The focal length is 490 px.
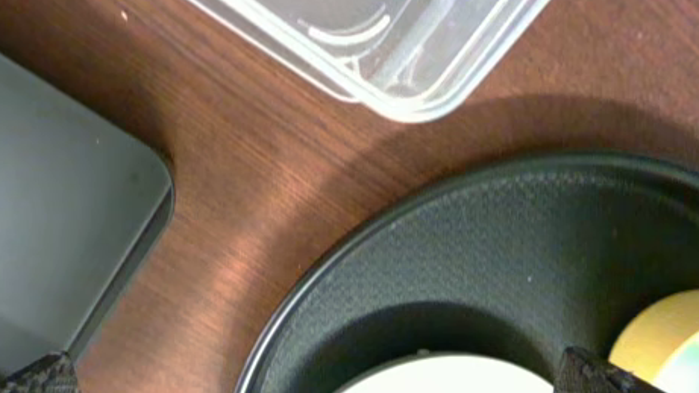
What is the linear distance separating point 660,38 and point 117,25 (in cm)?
27.4

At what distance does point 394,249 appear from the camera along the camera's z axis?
26.5 cm

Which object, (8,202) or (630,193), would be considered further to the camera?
(630,193)

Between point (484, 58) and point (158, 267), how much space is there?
191 mm

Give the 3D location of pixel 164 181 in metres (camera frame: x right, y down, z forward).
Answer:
(-0.092, -0.008, 0.241)

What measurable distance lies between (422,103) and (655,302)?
0.23 meters

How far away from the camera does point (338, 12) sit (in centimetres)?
23.6

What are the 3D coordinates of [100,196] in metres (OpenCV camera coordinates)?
(-0.124, 0.000, 0.238)

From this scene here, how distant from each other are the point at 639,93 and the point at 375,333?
0.629 ft

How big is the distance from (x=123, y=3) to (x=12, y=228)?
0.12 meters

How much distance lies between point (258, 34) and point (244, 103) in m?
0.03

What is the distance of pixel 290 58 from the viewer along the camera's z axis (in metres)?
0.24

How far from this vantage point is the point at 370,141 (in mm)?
255

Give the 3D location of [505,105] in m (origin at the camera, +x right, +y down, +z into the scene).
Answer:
(0.081, -0.047, 0.261)

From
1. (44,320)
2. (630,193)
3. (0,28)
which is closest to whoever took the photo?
(0,28)

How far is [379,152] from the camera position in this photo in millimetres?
257

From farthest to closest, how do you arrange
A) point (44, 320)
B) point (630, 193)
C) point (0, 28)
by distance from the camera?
1. point (630, 193)
2. point (44, 320)
3. point (0, 28)

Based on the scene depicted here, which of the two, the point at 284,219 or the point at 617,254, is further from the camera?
the point at 617,254

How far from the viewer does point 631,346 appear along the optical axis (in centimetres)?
28.0

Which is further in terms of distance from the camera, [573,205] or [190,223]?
[573,205]

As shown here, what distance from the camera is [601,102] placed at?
0.882 feet

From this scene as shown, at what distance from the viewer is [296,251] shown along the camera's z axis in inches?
10.29

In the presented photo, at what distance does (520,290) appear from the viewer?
0.923ft
